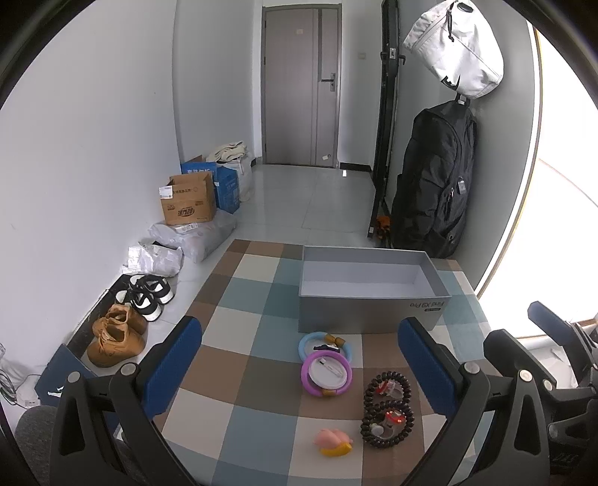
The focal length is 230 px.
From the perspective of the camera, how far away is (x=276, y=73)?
1.875 meters

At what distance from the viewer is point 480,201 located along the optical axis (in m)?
0.408

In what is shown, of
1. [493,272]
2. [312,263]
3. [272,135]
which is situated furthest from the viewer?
[272,135]

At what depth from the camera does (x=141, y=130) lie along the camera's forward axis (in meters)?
0.784

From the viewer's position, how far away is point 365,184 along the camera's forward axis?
199.7 centimetres

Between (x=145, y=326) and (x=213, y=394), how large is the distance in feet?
2.341

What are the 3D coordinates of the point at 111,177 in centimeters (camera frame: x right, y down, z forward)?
(-79.2, -32.8, 69.4)

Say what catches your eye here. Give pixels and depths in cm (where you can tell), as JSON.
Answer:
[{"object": "light blue bangle", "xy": [324, 343]}, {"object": "empty grey box", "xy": [370, 292]}, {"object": "checked cloth", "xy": [243, 337], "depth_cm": 25.6}, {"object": "black backpack", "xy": [434, 187], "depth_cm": 45.3}, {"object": "purple bangle", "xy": [326, 375]}]

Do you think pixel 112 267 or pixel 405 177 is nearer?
pixel 405 177

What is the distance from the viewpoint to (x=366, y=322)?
249 mm

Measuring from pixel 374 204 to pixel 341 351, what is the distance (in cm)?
101.9

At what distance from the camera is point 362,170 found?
93.25 inches

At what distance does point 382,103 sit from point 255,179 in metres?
1.430

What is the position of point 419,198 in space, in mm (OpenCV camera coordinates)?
(294, -138, 492)

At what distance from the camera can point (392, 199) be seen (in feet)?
4.378

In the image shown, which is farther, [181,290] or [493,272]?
[181,290]

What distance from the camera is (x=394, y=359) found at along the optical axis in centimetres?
22.9

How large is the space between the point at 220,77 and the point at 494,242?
1.956 m
